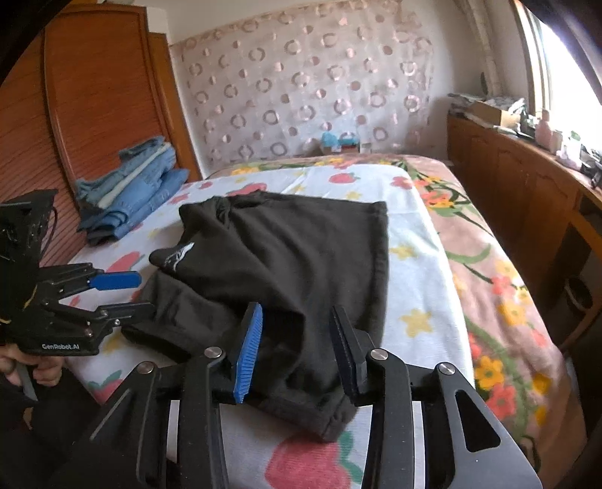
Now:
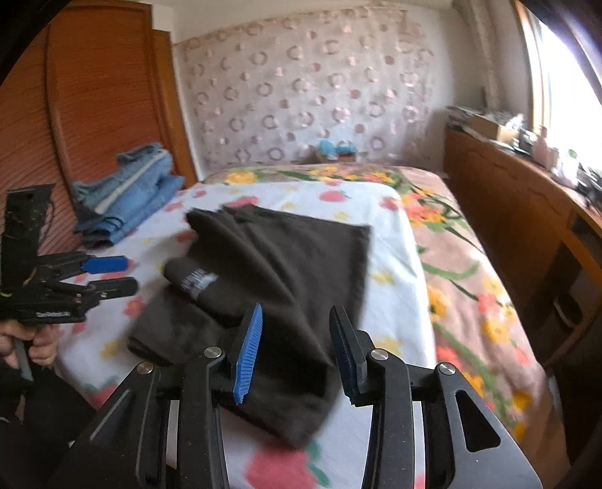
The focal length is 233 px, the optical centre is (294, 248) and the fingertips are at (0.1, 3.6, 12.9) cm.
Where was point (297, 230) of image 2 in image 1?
[311, 211]
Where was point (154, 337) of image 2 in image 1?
[160, 327]
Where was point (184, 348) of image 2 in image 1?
[193, 335]
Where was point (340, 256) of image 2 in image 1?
[357, 233]
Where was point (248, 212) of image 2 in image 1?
[258, 197]
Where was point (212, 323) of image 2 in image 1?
[221, 310]
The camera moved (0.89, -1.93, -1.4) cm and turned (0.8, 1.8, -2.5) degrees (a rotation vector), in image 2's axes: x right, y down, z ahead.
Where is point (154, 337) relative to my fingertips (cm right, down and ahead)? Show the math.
In image 1: (160, 327)
Lens distortion: too large to triangulate
Estimated depth ≈ 17.1 cm
Right of the camera ≈ -12.8 cm
Down from the camera ≈ 8.1 cm
Offset = (right, down, depth) − fingertips = (-12.8, 8.1, 17.1) − (0.1, 3.6, 12.9) = (-12.9, 4.5, 4.2) cm
Between the fingers? no
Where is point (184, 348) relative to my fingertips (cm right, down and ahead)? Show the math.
In image 1: (193, 335)
Lens distortion: too large to triangulate
Estimated depth ≈ 16.0 cm
Right of the camera ≈ -8.9 cm
Down from the camera ≈ 8.1 cm
Offset = (right, down, depth) − fingertips = (-8.9, 8.1, 16.0) − (0.1, 3.6, 12.9) = (-9.0, 4.5, 3.1) cm
Between the fingers? no
